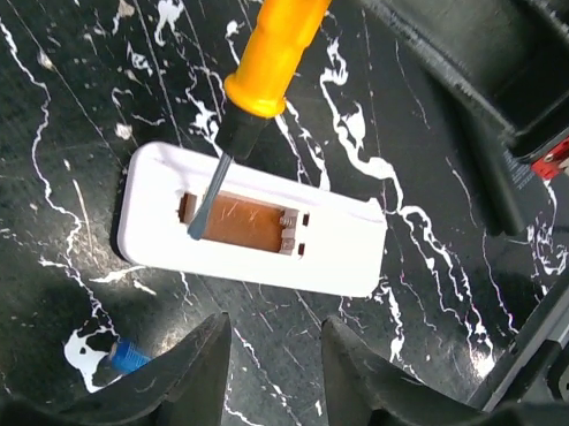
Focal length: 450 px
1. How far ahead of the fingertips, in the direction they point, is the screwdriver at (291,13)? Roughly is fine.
~4 cm
